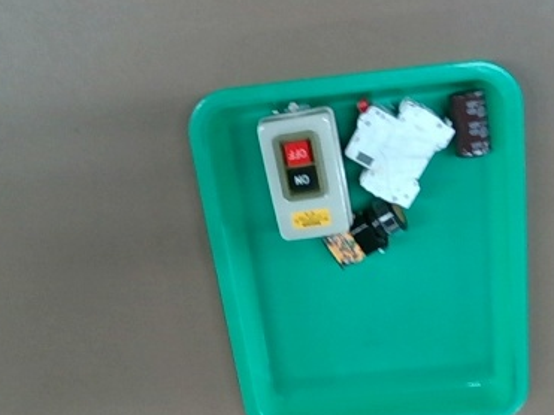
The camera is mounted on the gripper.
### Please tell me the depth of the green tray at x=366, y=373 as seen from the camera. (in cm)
~55.0 cm

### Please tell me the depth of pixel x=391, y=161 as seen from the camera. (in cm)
~44.7 cm

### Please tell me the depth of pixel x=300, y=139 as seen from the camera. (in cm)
~43.7 cm

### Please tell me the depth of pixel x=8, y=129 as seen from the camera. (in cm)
~52.4 cm

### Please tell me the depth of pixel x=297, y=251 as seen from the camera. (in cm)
~51.9 cm

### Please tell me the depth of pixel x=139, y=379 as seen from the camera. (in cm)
~59.0 cm

